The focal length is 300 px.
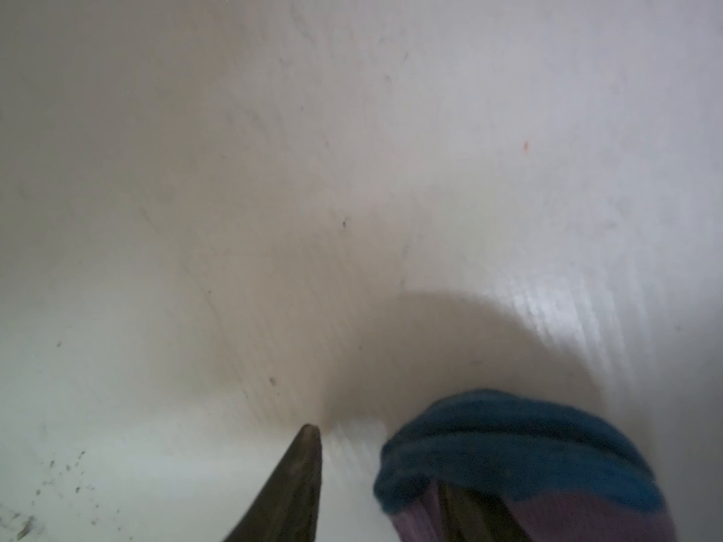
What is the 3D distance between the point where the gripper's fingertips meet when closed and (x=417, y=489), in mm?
17

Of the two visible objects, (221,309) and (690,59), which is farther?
(221,309)

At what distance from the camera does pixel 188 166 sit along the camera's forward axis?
85mm

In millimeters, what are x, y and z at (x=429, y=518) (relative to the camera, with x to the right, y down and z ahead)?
(21, 71, 92)

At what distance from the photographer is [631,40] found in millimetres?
59

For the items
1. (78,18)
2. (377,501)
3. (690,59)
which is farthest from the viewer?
(377,501)

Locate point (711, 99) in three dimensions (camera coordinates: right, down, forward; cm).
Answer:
(7.3, -3.4, 5.8)

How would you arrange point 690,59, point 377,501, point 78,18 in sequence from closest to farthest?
point 690,59 → point 78,18 → point 377,501

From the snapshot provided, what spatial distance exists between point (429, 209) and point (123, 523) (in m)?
0.167

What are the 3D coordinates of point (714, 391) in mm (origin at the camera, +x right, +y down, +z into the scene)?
(97, 31, 76)

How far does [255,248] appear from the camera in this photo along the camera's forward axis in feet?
0.290

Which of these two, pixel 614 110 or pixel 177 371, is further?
pixel 177 371

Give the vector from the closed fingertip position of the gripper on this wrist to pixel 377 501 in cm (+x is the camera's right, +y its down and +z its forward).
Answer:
(0.0, 2.3, 0.9)

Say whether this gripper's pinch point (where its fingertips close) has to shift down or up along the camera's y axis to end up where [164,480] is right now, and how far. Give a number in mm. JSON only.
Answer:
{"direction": "down", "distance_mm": 24}

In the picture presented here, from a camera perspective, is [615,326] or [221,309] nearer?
[615,326]

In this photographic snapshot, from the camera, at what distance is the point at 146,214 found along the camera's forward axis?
0.091m

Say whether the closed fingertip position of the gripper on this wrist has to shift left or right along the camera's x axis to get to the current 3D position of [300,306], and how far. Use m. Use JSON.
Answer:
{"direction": "left", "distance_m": 0.023}

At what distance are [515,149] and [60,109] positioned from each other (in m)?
0.119

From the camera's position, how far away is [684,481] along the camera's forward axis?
0.086 m

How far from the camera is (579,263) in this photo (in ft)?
0.237

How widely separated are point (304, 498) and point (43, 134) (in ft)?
0.378

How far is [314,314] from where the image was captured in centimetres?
9.2

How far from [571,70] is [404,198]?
0.044 meters

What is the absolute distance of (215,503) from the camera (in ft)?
0.391

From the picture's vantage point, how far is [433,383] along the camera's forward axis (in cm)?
9.2

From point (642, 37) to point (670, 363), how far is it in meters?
0.075
